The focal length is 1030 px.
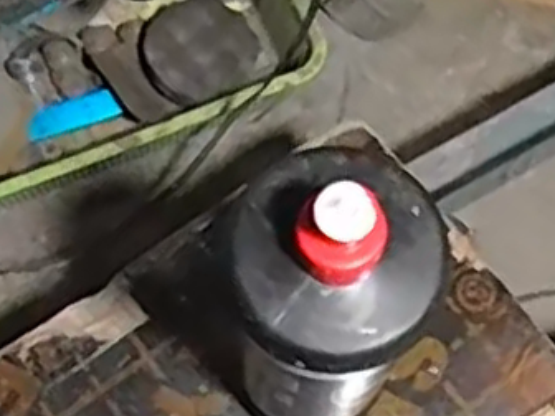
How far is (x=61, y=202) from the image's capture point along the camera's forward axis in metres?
0.783

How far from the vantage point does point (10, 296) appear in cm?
76.5

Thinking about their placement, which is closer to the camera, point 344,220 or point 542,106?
point 344,220

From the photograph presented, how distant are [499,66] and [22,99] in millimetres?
379

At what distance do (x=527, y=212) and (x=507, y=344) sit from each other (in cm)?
23.0

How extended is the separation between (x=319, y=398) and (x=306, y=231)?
222 mm

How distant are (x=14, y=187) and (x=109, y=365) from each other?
18.4cm

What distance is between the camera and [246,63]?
766 millimetres

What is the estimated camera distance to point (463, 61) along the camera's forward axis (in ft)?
2.744

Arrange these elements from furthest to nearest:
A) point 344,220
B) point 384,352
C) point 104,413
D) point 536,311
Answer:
point 536,311
point 104,413
point 384,352
point 344,220

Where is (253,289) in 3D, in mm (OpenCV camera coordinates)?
(-8, 28, 355)

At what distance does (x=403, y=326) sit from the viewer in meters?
0.356

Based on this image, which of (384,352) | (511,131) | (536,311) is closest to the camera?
(384,352)

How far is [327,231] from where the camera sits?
1.055ft

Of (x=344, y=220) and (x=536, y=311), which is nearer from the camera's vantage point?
(x=344, y=220)

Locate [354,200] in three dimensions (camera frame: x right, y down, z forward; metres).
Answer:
(0.024, -0.002, 0.320)

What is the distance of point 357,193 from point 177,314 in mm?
289

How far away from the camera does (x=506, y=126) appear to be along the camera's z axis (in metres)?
0.702

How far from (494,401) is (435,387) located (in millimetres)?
33

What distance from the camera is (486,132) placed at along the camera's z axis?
0.700 m

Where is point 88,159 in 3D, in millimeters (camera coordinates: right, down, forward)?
(-133, -34, 716)

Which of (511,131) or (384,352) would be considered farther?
(511,131)

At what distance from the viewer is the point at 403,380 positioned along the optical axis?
578 millimetres
